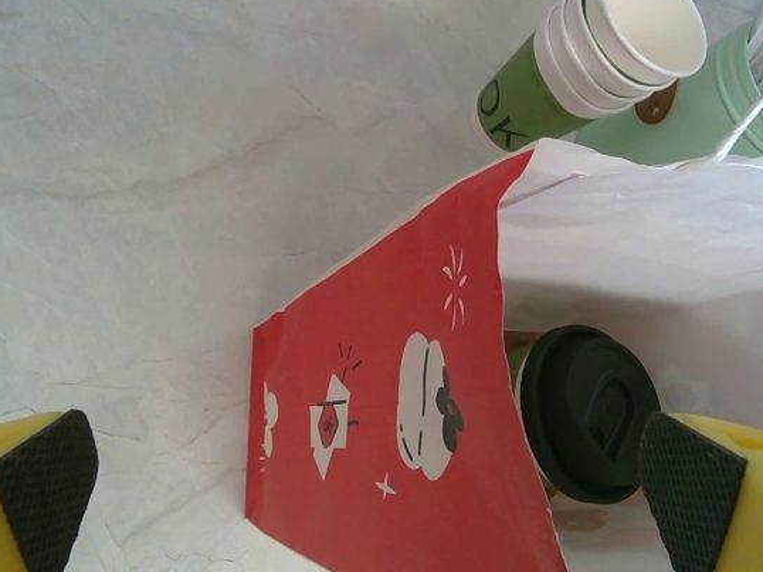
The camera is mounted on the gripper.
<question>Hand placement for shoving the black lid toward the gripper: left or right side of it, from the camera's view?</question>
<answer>Right</answer>
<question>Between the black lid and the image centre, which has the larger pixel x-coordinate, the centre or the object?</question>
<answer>The object</answer>
